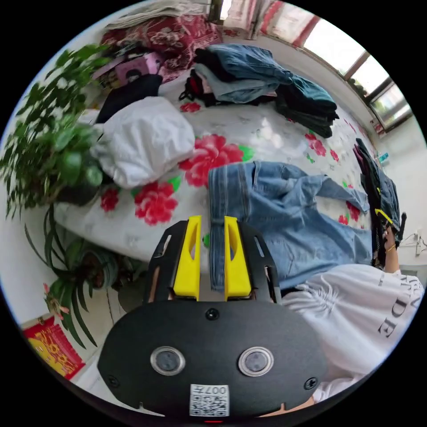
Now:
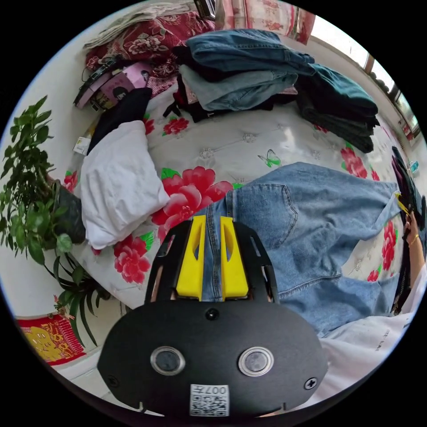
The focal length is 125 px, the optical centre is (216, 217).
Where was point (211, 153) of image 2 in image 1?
[221, 127]
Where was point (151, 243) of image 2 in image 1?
[178, 185]
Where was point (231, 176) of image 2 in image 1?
[236, 141]
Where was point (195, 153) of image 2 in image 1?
[210, 126]
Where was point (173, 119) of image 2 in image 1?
[187, 102]
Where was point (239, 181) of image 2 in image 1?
[241, 145]
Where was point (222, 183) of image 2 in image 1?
[231, 144]
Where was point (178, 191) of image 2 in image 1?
[200, 148]
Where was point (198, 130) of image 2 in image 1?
[208, 112]
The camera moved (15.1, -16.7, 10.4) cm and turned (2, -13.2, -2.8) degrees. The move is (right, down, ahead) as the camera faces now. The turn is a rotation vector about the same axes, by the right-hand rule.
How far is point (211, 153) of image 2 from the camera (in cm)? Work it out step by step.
In image 1: (221, 127)
Lens distortion: too large to triangulate
Estimated depth ≈ 32.4 cm
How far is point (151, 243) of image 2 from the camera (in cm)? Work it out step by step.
In image 1: (178, 185)
Lens distortion: too large to triangulate
Estimated depth ≈ 30.7 cm
